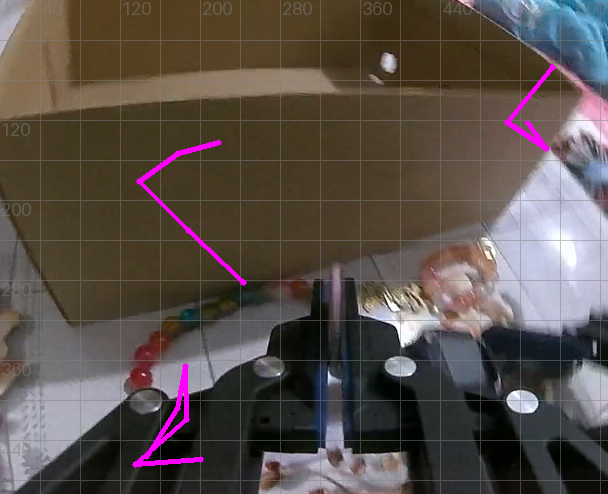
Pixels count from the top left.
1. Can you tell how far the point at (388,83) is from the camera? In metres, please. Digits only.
0.356
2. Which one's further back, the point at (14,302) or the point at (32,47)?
point at (14,302)
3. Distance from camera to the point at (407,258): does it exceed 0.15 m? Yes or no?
yes
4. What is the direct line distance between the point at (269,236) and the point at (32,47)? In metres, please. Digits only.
0.131
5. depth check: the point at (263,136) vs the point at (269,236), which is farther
point at (269,236)
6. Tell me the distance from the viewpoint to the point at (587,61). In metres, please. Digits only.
0.504
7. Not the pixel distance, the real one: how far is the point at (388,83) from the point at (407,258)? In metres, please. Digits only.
0.214
